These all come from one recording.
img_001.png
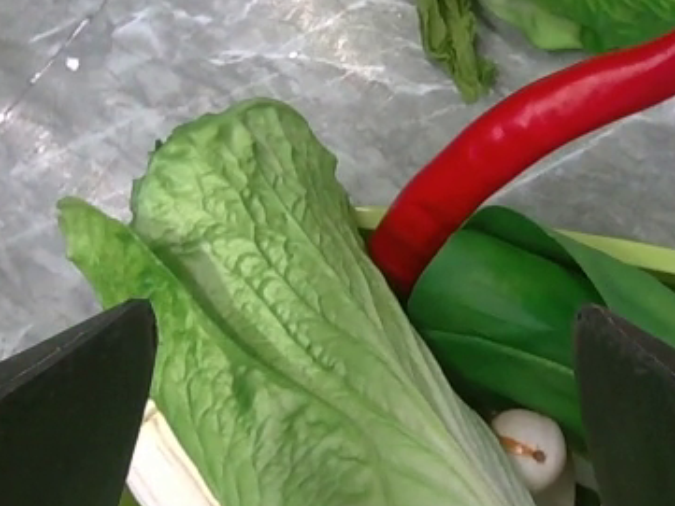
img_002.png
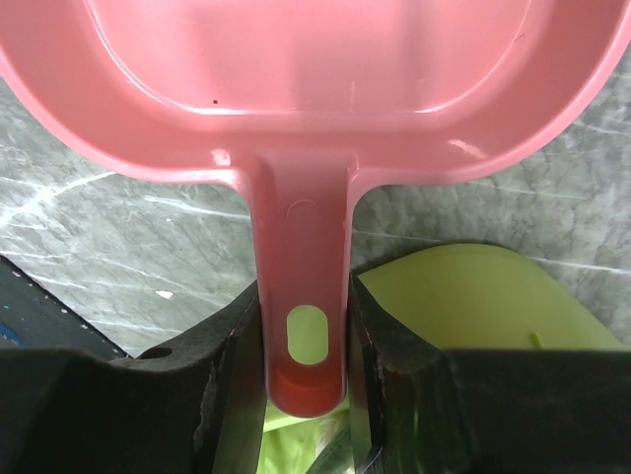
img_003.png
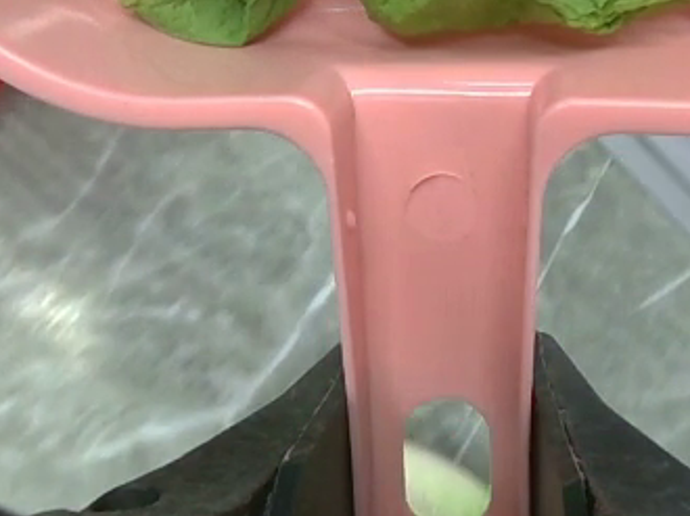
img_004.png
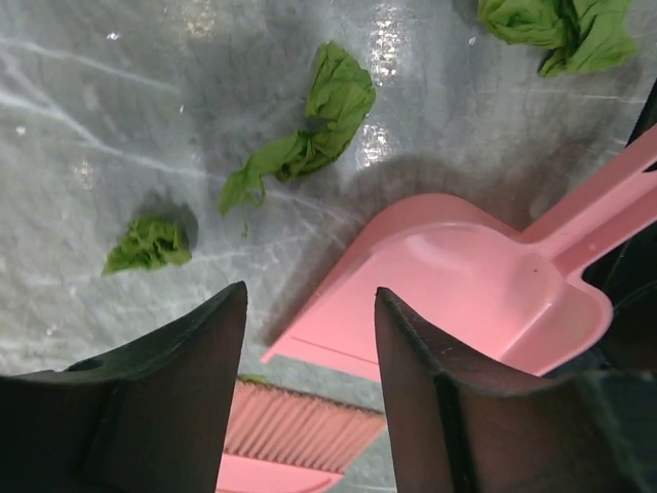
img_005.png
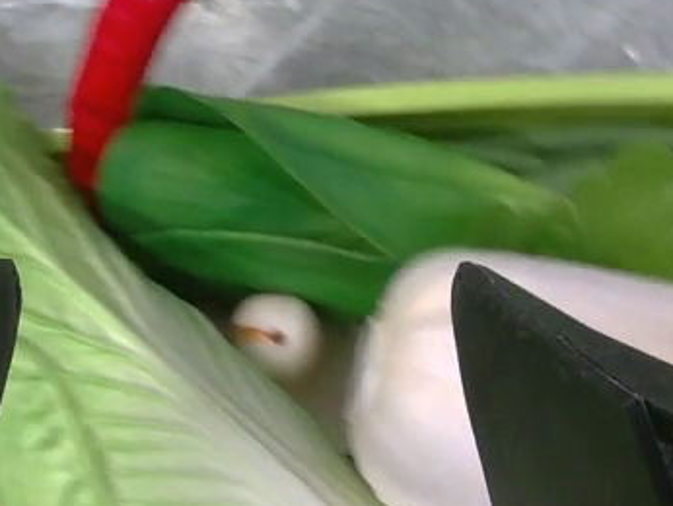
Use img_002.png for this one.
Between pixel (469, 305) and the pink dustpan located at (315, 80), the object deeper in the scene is pixel (469, 305).
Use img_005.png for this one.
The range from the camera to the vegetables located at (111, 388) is 191 millimetres.
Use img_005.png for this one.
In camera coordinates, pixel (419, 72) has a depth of 322 millimetres.
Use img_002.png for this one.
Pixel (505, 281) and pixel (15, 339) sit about 327 millimetres from each other.
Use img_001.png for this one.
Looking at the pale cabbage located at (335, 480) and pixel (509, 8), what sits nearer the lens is the pale cabbage located at (335, 480).
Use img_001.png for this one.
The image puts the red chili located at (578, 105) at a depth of 200 millimetres.
